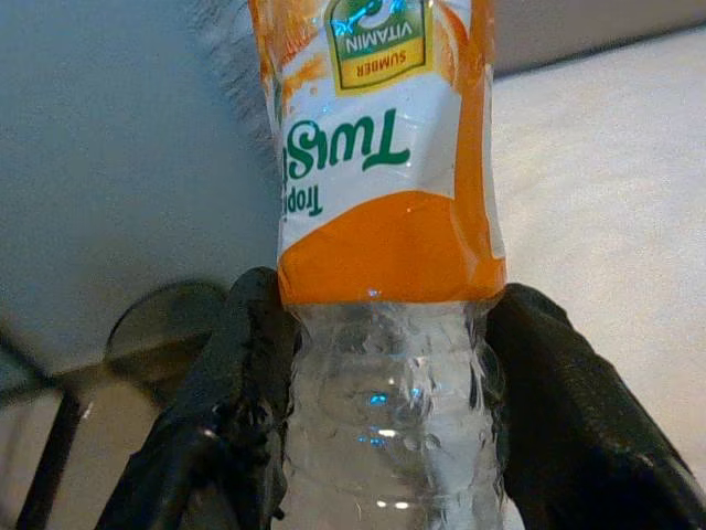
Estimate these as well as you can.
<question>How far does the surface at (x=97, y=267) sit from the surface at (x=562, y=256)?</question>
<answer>855 mm</answer>
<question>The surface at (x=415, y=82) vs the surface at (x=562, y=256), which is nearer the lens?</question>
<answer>the surface at (x=415, y=82)</answer>
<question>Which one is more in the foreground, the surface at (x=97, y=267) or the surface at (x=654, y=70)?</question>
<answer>the surface at (x=654, y=70)</answer>
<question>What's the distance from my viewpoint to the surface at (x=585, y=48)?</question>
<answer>470 mm</answer>
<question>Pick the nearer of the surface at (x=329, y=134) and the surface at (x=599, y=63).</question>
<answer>the surface at (x=329, y=134)</answer>
